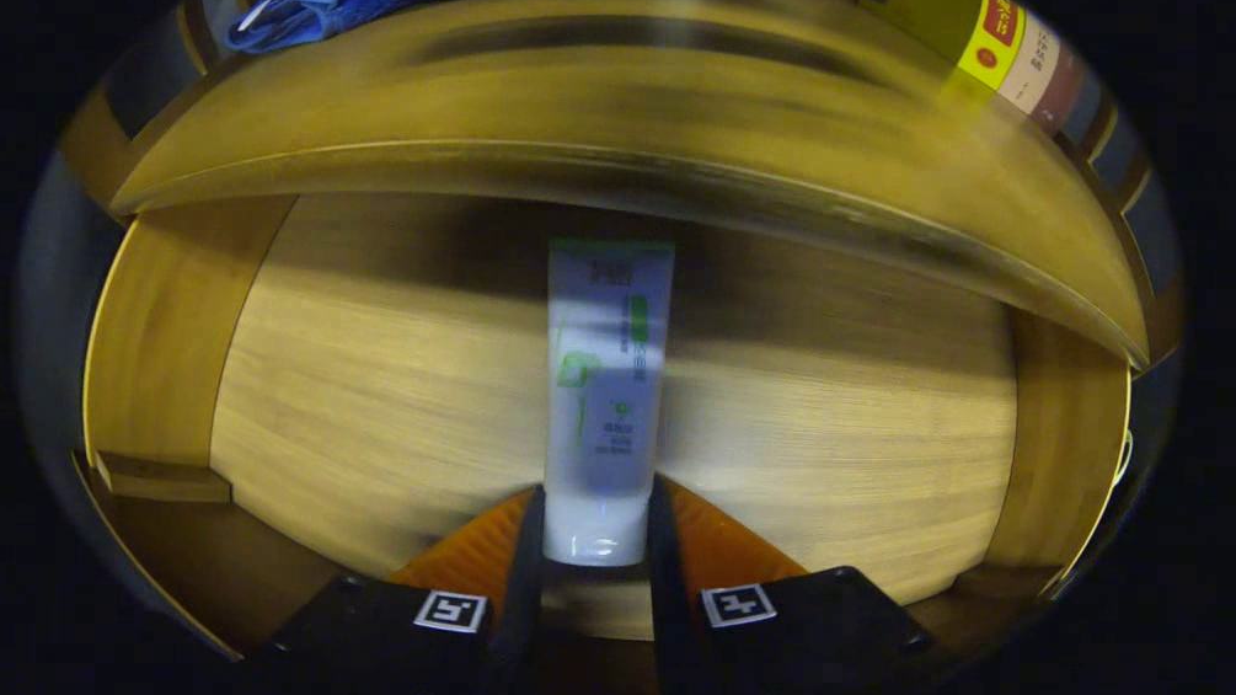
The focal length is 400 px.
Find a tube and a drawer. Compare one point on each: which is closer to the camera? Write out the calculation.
Tube: pixel (605, 391), depth ~ 12.9 cm
Drawer: pixel (378, 367), depth ~ 15.9 cm
Compare the depths: 12.9 < 15.9
Closer: tube
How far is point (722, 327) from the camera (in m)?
0.153
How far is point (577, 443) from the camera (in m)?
0.129
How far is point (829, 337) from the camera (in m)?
0.149
